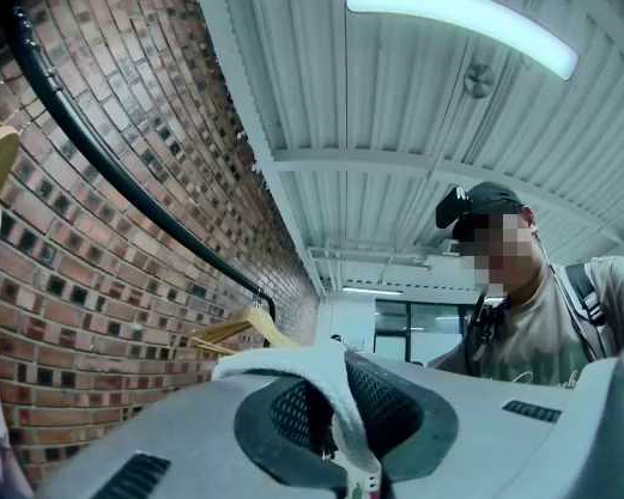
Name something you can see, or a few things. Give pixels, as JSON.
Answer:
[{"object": "rail", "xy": [107, 168]}]

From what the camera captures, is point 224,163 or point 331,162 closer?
point 224,163

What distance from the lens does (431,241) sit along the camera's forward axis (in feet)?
7.844

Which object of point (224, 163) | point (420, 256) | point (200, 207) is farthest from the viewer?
point (420, 256)

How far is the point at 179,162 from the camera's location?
0.638 metres

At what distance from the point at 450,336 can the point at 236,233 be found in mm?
5376

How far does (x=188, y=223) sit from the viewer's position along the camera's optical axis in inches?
29.05

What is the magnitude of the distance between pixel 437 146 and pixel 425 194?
23.50 inches

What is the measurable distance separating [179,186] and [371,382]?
89.1 centimetres

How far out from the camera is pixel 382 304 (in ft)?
14.036

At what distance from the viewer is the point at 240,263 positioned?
1.159 metres

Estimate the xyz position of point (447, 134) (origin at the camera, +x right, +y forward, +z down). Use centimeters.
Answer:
(97.2, 101.1, -88.9)

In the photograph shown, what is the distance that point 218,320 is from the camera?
0.935 metres

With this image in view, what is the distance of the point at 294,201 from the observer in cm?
227.2

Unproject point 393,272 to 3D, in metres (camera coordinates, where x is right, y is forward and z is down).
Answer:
(1.779, 3.676, 0.489)

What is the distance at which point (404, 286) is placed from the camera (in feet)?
13.649

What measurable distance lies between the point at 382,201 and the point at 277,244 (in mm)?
1287

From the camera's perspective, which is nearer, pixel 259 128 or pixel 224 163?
pixel 224 163
